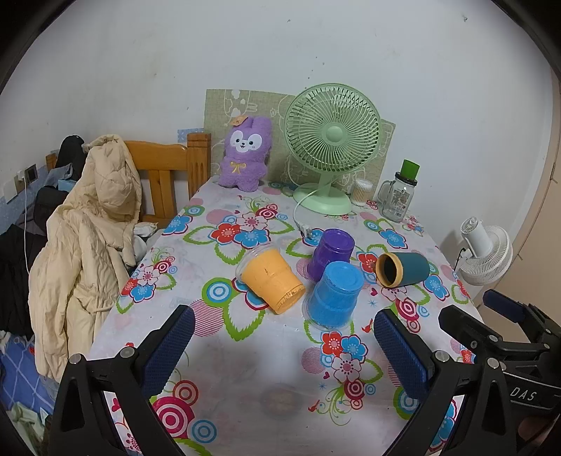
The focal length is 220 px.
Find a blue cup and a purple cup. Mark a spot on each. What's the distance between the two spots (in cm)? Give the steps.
Blue cup: at (330, 306), depth ≈ 26.0 cm
Purple cup: at (336, 246), depth ≈ 30.8 cm
Difference in the image plane ≈ 7.8 cm
Depth difference = 30.8 - 26.0 = 4.8 cm
Straight-line distance = √(difference in the image plane² + depth difference²) = √(7.8² + 4.8²) = 9.2 cm
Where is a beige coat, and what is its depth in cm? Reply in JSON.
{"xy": [102, 196], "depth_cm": 45.5}
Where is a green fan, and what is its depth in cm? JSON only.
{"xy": [332, 124], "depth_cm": 38.3}
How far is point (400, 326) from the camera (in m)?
0.087
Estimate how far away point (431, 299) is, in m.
0.349
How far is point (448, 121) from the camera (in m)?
0.497
